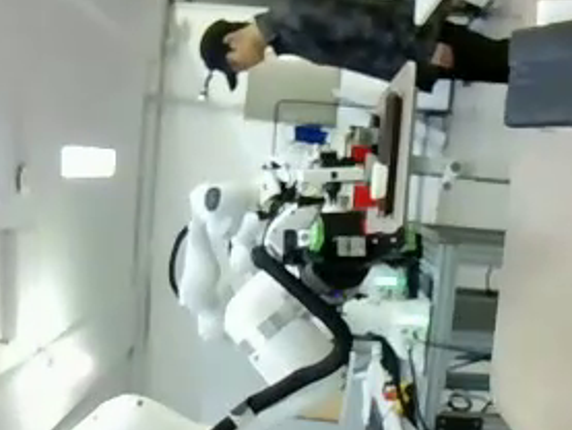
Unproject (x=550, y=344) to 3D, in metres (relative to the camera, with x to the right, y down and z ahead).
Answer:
(0.280, 0.135, 0.756)

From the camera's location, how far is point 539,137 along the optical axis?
0.853 metres

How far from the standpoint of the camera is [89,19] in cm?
439.0

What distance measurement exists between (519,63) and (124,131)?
4925mm

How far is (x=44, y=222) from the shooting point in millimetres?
3908

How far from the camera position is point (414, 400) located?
7.566ft

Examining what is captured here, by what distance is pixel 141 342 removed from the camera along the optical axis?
5.716 m

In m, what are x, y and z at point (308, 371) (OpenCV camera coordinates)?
(0.025, 0.178, 0.849)

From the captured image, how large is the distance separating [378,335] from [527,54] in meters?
1.788

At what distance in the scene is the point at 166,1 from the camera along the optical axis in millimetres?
5868

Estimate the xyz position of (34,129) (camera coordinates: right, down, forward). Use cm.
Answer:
(-130.3, -45.1, 374.5)

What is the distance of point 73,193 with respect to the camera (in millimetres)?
4327

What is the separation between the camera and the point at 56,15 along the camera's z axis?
3873mm

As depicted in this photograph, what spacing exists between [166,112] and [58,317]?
7.729 ft

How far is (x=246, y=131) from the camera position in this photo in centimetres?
611.8
